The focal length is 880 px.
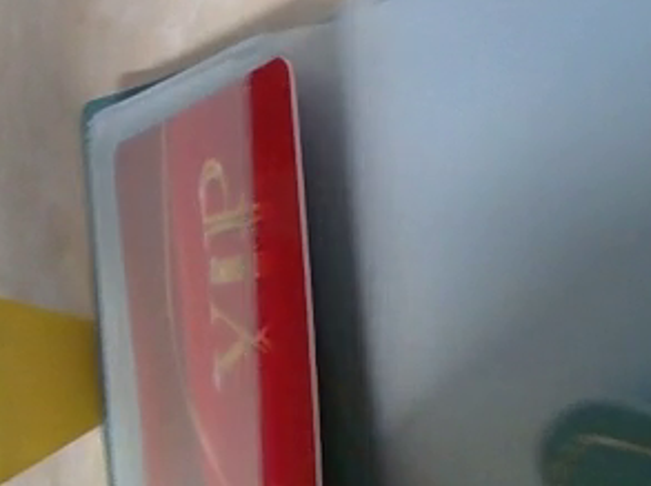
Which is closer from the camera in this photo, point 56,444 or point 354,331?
point 354,331

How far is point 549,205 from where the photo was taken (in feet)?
0.28

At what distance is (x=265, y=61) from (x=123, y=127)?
0.04m

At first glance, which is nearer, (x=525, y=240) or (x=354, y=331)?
(x=525, y=240)

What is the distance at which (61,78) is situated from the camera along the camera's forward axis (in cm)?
19.5

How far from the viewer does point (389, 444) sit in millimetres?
106

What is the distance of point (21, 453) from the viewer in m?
0.15

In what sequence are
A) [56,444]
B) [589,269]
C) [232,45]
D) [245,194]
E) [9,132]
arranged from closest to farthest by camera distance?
[589,269], [245,194], [232,45], [56,444], [9,132]

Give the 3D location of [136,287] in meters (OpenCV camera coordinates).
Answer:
(-0.030, 0.007, 0.138)

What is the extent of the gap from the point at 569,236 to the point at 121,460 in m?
0.10

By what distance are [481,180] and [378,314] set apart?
0.02 m

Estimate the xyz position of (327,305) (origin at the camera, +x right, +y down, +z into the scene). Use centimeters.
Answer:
(0.0, 0.8, 11.5)

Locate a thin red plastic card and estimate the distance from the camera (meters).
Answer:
(229, 322), 0.110 meters

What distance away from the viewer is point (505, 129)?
0.09 metres

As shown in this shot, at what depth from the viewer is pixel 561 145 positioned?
84 millimetres

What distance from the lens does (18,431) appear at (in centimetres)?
15.1

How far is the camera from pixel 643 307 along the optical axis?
77mm
